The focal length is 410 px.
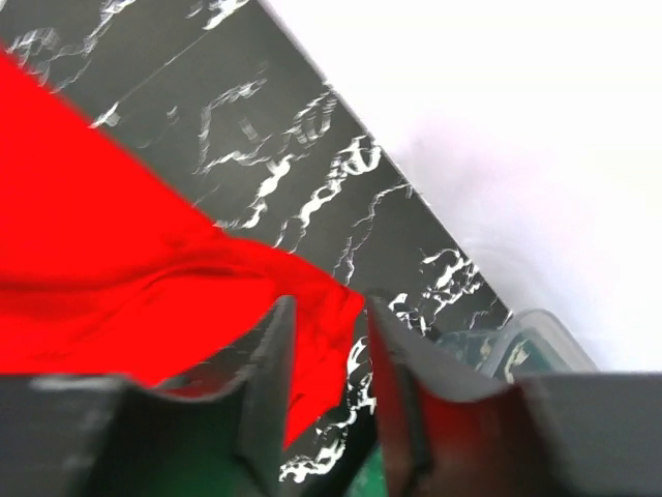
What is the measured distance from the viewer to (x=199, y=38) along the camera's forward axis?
248 millimetres

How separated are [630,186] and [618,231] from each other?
0.127ft

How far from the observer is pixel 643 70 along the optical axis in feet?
0.55

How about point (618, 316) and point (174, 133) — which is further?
point (618, 316)

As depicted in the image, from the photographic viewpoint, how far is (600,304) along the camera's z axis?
305mm

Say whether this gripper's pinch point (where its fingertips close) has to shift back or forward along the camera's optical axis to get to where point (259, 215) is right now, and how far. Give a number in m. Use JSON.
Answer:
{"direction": "forward", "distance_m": 0.119}

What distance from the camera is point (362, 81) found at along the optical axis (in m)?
0.28

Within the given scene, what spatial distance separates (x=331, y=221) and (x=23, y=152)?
18.2 centimetres

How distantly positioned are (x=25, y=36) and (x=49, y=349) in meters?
0.16

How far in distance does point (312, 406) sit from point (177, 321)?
4.40 inches

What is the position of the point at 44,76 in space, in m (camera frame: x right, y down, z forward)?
(-0.152, -0.092, 0.210)

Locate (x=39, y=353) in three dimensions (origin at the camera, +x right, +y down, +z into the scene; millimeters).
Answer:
(-151, 51, 204)

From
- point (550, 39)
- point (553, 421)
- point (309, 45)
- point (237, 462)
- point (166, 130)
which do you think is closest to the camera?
point (553, 421)

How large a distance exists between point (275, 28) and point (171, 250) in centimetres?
16.5

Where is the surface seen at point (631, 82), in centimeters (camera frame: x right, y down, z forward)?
(12.9, -7.4, 17.5)

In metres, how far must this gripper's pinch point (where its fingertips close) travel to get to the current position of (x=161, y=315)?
0.13

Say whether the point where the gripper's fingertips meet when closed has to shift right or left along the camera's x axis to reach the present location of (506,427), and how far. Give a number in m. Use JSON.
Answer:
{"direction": "right", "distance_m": 0.020}

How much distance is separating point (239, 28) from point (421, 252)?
0.695 ft

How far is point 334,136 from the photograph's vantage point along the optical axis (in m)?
0.30

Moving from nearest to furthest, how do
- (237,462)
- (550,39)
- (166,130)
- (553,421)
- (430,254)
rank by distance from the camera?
(553,421), (237,462), (550,39), (166,130), (430,254)

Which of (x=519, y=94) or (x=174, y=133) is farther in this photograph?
(x=174, y=133)

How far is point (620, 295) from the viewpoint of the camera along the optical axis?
28.3 cm

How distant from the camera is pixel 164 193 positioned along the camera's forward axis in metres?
0.24

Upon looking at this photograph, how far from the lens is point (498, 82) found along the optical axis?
0.706 feet

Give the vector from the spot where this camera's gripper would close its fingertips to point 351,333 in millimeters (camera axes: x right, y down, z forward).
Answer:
(13, 38, 141)

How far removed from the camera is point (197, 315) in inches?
9.53

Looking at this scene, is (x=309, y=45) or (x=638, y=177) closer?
(x=638, y=177)
